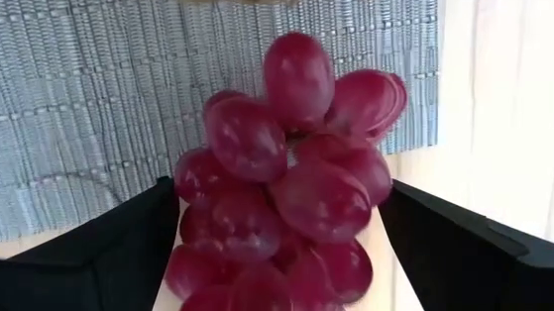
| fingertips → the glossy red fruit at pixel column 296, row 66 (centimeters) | 4.4 |
